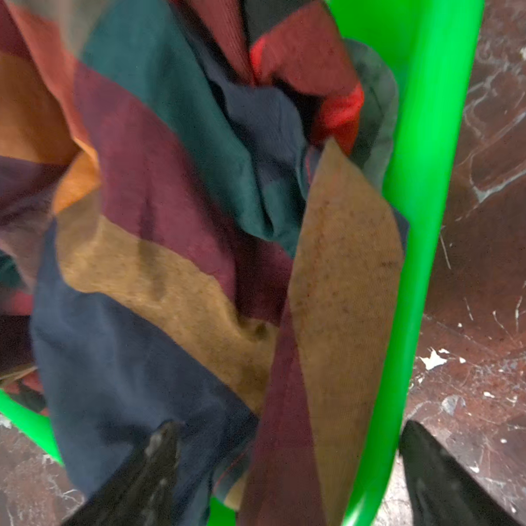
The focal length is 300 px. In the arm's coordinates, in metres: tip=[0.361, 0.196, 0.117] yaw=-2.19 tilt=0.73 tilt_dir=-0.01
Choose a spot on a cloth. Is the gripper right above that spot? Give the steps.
Cloth: at (65, 143)
Going straight down, the gripper lands at: (358, 367)
Offset right in the image ≈ -0.090 m
Offset up in the image ≈ 0.100 m
Image right, in the arm's axes = (cos(yaw), sin(yaw)) = (cos(-2.19), sin(-2.19)) = (-0.580, -0.814)
Image up, in the arm's axes = (-sin(yaw), cos(yaw)) = (0.814, -0.580)
Move = offset right × image right + offset up × image up = -0.090 × (-0.580, -0.814) + 0.100 × (0.814, -0.580) = (0.134, 0.015) m
Goal = tip + move = (0.361, 0.196) + (0.134, 0.015) = (0.495, 0.211) m
Length of the move = √(0.134² + 0.015²) = 0.135 m
Lined up (within 0.02 m)? 0.135 ≥ 0.02, so no
